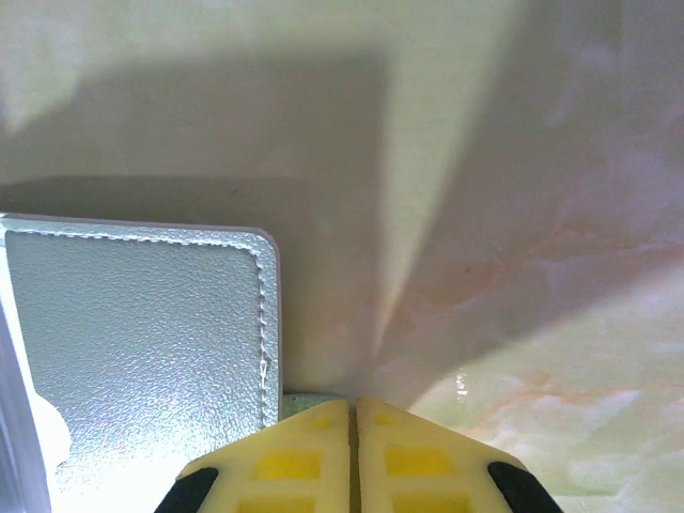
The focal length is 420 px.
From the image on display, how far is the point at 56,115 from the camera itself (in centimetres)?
8.6

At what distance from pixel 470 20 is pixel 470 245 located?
4.1 centimetres

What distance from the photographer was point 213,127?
8.3 centimetres

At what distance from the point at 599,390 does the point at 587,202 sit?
0.042 metres

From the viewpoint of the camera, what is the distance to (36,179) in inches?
3.55

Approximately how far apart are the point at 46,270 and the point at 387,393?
8.0cm

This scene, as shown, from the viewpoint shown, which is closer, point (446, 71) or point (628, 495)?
point (446, 71)

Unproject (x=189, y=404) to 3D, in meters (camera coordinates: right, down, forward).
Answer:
(-0.036, 0.034, 0.095)

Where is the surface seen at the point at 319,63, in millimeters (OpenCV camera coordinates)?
(-5, -36, 77)

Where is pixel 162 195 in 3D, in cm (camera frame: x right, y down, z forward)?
(-3.9, -1.3, 8.8)

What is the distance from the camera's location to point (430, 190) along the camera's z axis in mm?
82

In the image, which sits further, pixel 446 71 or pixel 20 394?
pixel 20 394

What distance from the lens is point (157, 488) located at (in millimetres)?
102

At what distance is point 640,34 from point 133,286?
0.352ft

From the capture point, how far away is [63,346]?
0.094m

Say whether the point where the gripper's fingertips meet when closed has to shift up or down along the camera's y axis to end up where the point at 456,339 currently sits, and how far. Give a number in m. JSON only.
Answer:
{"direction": "up", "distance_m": 0.019}

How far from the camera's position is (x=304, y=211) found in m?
0.086

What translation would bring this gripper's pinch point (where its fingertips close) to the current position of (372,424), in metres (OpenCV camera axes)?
(0.003, -0.005, -0.016)

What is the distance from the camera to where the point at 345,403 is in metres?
0.087

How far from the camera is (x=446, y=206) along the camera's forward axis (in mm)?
82

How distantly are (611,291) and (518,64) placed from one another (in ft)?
0.158

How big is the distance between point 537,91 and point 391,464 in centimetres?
7.0

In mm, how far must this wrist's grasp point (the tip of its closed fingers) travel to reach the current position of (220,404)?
30

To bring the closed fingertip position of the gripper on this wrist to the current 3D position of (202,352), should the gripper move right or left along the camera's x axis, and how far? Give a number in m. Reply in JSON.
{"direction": "left", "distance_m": 0.033}
